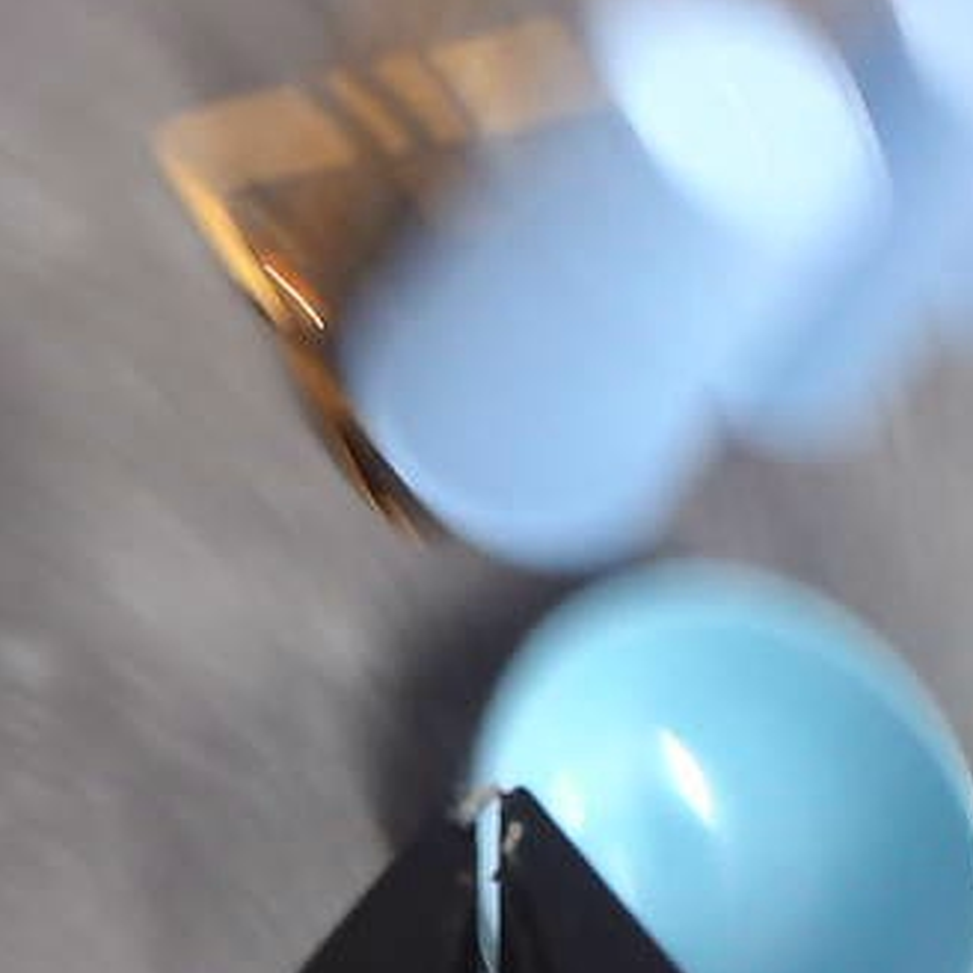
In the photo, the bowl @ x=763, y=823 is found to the right of the gripper.
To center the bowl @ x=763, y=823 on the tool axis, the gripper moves 68 mm right and 120 mm down.
